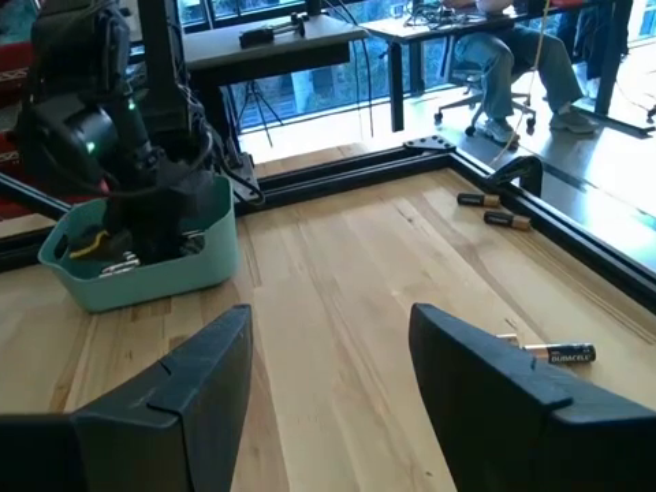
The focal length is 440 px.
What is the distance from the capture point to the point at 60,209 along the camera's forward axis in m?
0.546

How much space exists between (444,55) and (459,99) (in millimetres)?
329

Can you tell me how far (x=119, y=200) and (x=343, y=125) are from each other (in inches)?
118.74

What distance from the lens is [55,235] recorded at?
0.466 meters

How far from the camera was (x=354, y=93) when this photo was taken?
3.459 metres

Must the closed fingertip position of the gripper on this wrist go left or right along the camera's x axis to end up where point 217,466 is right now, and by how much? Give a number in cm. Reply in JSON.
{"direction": "left", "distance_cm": 2.1}

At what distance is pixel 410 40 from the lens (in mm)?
2207

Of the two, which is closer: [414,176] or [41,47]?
[41,47]

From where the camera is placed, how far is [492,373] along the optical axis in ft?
0.235

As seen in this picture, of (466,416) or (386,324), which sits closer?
(466,416)

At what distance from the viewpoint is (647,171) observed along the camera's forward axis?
2.400 meters

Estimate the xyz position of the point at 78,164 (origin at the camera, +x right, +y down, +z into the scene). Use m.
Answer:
(-0.206, -0.067, 0.349)

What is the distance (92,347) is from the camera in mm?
418

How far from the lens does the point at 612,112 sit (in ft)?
9.872

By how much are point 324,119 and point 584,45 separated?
1865 millimetres

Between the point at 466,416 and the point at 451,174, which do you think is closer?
the point at 466,416

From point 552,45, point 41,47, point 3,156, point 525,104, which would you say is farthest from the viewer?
point 525,104

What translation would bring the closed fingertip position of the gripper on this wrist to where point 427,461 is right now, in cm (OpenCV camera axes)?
(6.2, 12.2, 18.4)

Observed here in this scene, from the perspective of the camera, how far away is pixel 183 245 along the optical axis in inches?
18.41

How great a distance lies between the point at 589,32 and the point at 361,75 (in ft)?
5.055

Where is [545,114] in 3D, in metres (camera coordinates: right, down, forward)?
(1.466, -0.893, 3.096)

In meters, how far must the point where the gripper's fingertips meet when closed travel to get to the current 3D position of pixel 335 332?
0.298

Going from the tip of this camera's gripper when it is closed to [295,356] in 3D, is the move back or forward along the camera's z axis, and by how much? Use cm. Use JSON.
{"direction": "forward", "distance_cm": 27.4}

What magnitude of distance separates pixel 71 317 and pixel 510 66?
9.395 feet

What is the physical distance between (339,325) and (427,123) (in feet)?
10.042

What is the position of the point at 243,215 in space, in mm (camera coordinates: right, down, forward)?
(-120, -43, 619)

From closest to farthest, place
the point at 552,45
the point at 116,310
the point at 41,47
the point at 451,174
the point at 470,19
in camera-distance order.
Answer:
the point at 41,47 < the point at 116,310 < the point at 451,174 < the point at 470,19 < the point at 552,45
